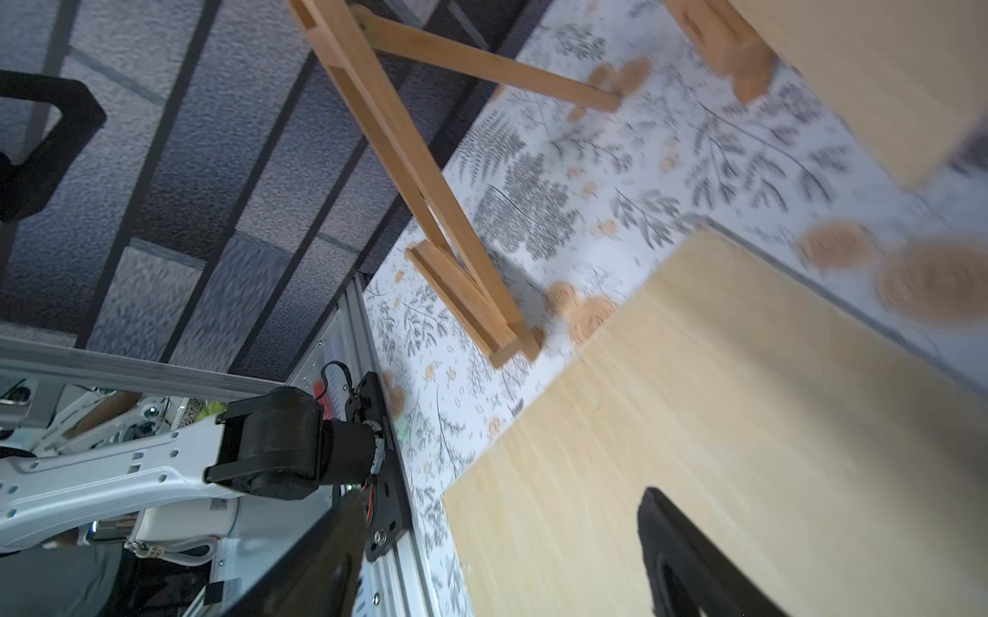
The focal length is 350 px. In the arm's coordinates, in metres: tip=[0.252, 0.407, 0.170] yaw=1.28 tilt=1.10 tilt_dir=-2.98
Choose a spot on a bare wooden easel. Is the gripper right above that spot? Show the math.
Bare wooden easel: pixel (345, 31)
Going straight down, the gripper lands at: (674, 504)
Gap right in the picture ≈ -0.049 m
Gap up in the picture ≈ 0.192 m
Picture right, in the arm's axes = (cos(yaw), sin(yaw)) = (cos(1.28), sin(1.28)) = (0.287, 0.958)
Picture up, in the arm's axes = (-sin(yaw), cos(yaw)) = (-0.958, 0.287)
Move = gap right · picture right + gap up · picture up = -0.049 · (0.287, 0.958) + 0.192 · (-0.958, 0.287) = (-0.198, 0.008) m
Goal = tip + move = (0.252, 0.407) + (-0.198, 0.008) = (0.054, 0.415) m
Distance to move = √((-0.198)² + 0.008²) = 0.198 m
Lined up (within 0.02 m)? 0.198 ≥ 0.02, so no
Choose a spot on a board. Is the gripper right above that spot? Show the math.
Board: pixel (736, 397)
Going straight down, the gripper lands at: (674, 504)
Gap right in the picture ≈ 0.043 m
Gap up in the picture ≈ 0.051 m
Picture right, in the arm's axes = (cos(yaw), sin(yaw)) = (cos(1.28), sin(1.28)) = (0.287, 0.958)
Picture up, in the arm's axes = (-sin(yaw), cos(yaw)) = (-0.958, 0.287)
Move = gap right · picture right + gap up · picture up = 0.043 · (0.287, 0.958) + 0.051 · (-0.958, 0.287) = (-0.037, 0.056) m
Goal = tip + move = (0.252, 0.407) + (-0.037, 0.056) = (0.215, 0.463) m
Distance to move = √((-0.037)² + 0.056²) = 0.067 m
Lined up (within 0.02 m)? 0.067 ≥ 0.02, so no
